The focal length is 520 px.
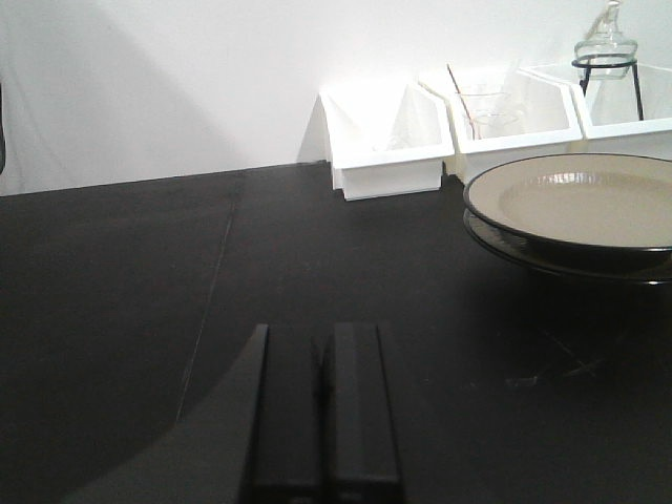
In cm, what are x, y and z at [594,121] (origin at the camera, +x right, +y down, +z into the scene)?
(43.1, -17.2, 83.0)

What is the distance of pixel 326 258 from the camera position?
0.554 metres

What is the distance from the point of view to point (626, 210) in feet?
1.527

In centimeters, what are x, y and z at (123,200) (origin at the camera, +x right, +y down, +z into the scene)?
(-30.8, -4.5, 80.1)

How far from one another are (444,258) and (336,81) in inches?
16.85

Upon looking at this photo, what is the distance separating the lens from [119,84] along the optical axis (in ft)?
2.706

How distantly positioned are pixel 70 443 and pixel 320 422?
334mm

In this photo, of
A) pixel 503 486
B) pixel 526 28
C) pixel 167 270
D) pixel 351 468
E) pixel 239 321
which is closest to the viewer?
pixel 351 468

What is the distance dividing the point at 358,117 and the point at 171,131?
12.18 inches

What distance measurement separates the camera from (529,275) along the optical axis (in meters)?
0.477

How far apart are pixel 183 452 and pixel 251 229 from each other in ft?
1.894

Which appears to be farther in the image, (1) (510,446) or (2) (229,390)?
(1) (510,446)

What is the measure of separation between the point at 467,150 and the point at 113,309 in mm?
448

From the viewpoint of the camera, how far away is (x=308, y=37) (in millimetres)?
812

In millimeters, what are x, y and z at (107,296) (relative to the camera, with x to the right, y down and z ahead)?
(-219, 68, 529)

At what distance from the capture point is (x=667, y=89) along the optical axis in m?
0.700

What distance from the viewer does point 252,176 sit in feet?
2.752

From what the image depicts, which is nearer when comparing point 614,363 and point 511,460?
point 511,460

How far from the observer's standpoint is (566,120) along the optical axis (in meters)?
0.669

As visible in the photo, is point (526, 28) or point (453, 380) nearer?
point (453, 380)

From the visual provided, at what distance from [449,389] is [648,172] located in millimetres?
317

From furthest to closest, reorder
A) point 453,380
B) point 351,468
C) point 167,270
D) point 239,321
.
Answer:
1. point 167,270
2. point 239,321
3. point 453,380
4. point 351,468

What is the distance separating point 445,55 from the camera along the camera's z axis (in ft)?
2.739
